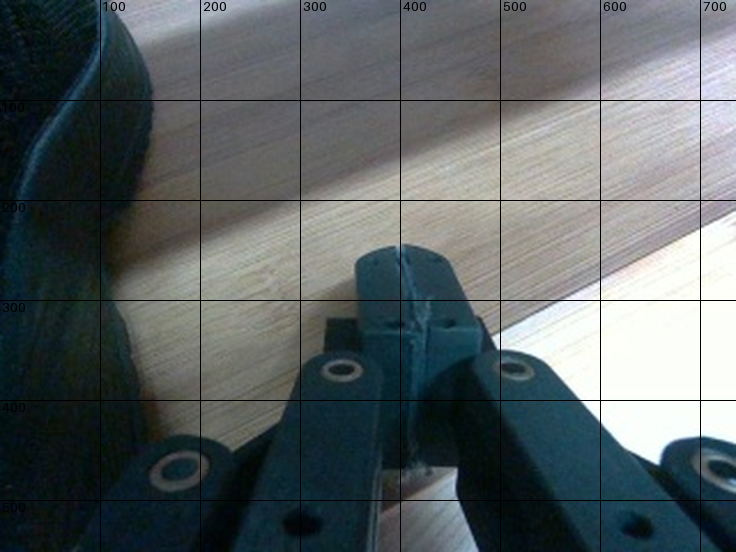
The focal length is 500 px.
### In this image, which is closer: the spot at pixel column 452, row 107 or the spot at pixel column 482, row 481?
Going with the spot at pixel column 482, row 481.

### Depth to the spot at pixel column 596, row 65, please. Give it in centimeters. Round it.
The camera is 16 cm from the spot at pixel column 596, row 65.

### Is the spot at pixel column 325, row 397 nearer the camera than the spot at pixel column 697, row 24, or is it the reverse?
Should be the spot at pixel column 325, row 397.

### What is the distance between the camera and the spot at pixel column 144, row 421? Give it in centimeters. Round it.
That's 10 cm.

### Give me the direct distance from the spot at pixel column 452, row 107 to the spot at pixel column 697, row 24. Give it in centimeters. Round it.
10 cm

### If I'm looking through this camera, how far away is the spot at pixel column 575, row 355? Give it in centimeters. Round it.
Its depth is about 11 cm.

